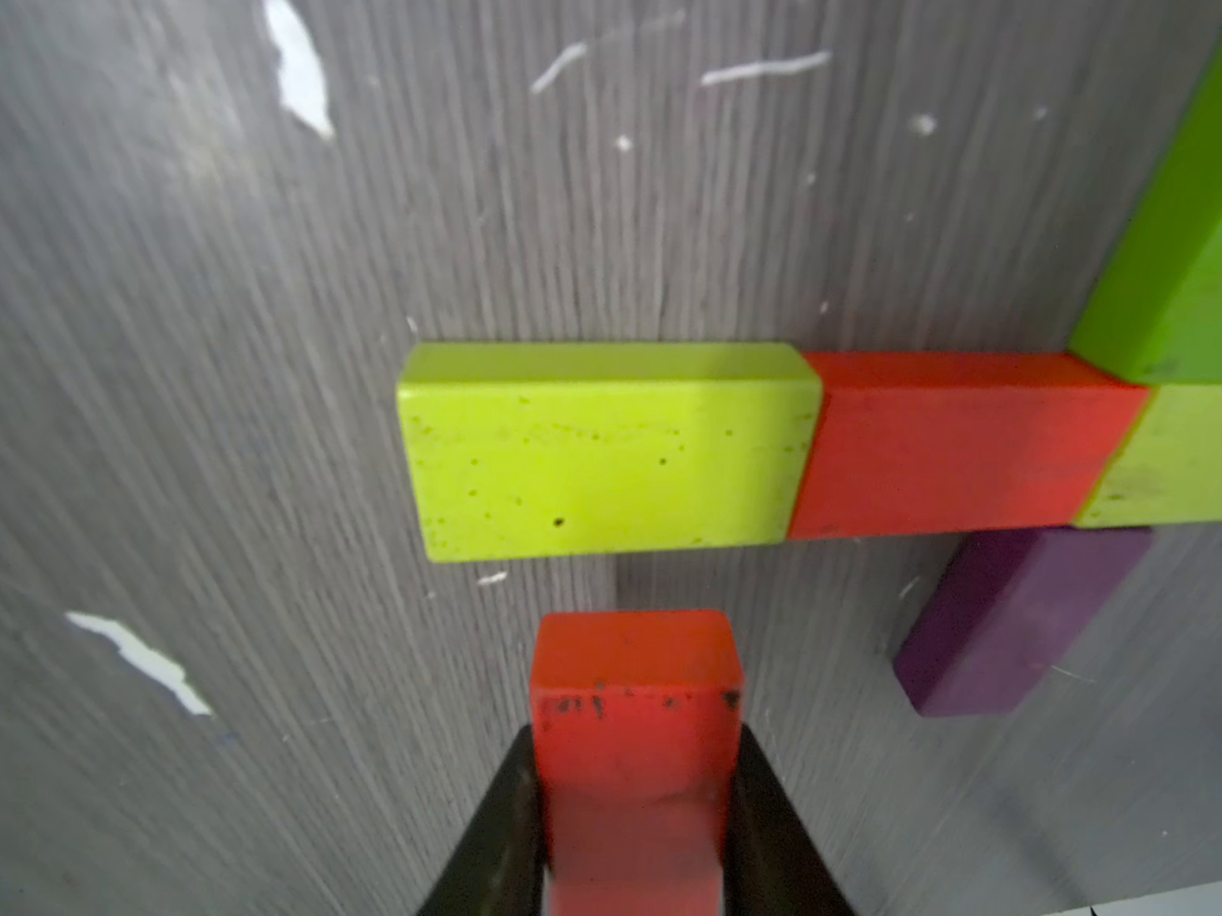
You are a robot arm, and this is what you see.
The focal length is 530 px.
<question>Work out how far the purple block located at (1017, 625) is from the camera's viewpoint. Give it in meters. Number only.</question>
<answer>0.112</answer>
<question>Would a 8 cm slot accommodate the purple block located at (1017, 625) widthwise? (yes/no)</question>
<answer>Yes</answer>
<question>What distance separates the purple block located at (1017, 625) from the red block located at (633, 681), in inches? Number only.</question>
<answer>3.6</answer>
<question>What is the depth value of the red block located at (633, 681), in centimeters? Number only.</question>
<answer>6.8</answer>
